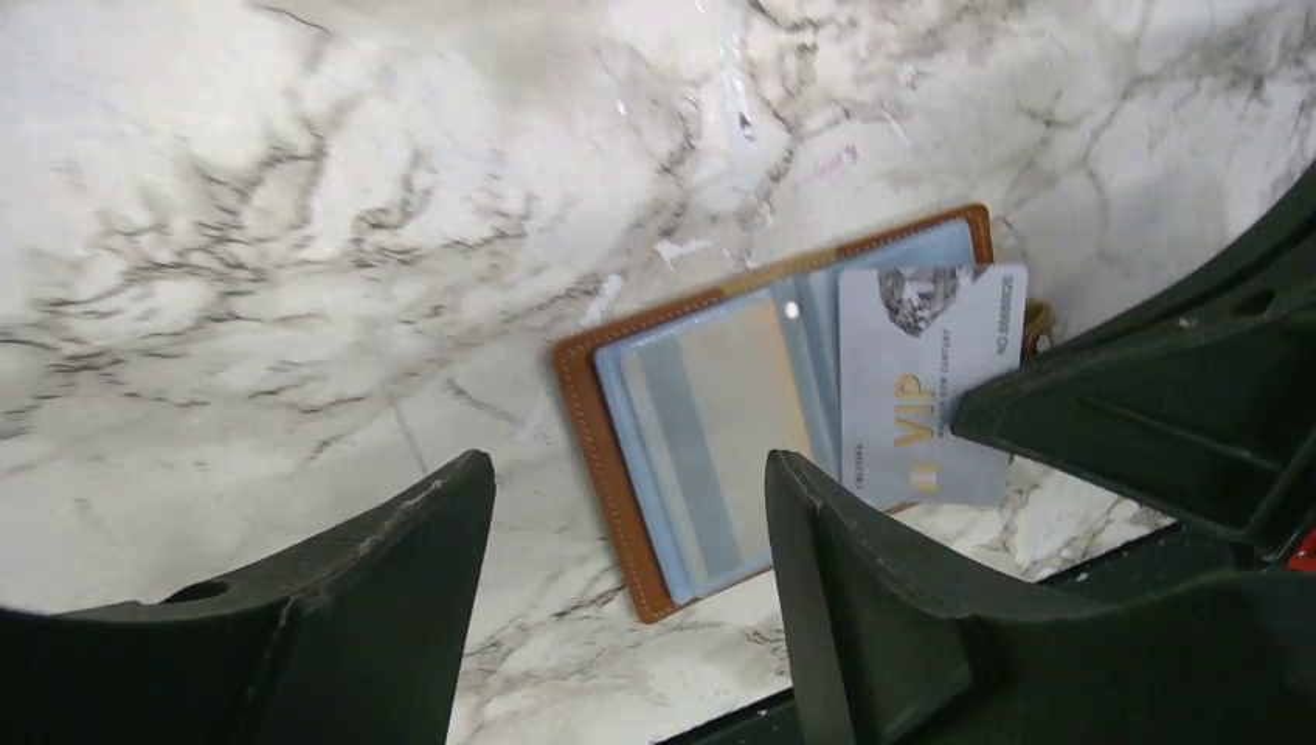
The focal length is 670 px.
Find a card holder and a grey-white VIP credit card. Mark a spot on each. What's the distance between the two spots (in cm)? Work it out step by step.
Card holder: pixel (697, 381), depth ≈ 22.1 cm
Grey-white VIP credit card: pixel (930, 318), depth ≈ 21.6 cm
Offset across the image ≈ 7.7 cm
Depth offset = 22.1 − 21.6 = 0.5 cm
Total distance = √(offset across the image² + depth offset²) = √(7.7² + 0.5²) = 7.7 cm
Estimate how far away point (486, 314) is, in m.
0.197
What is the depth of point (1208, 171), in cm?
27.3
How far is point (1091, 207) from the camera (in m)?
0.258
